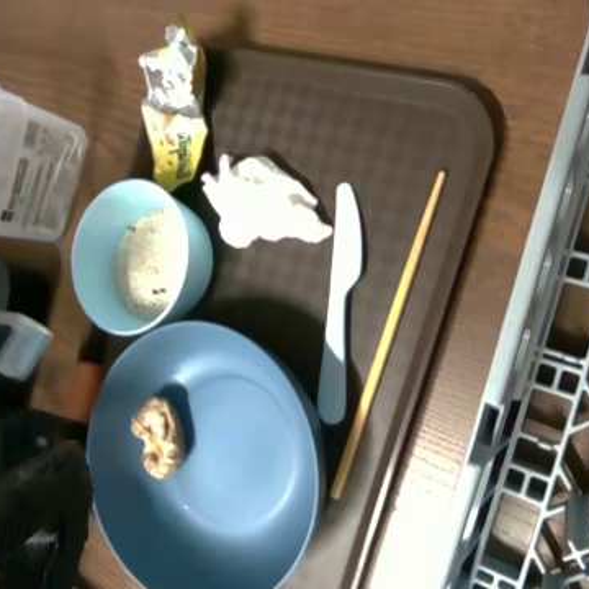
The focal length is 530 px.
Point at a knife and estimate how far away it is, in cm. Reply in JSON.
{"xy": [346, 270], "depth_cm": 37.9}
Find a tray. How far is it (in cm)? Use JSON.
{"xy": [364, 125], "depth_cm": 38.7}
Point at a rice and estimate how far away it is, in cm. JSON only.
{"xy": [152, 262], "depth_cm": 43.6}
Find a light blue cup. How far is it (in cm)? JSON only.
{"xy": [131, 198], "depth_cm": 42.1}
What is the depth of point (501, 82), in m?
0.35
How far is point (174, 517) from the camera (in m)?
0.42
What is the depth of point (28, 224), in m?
0.46
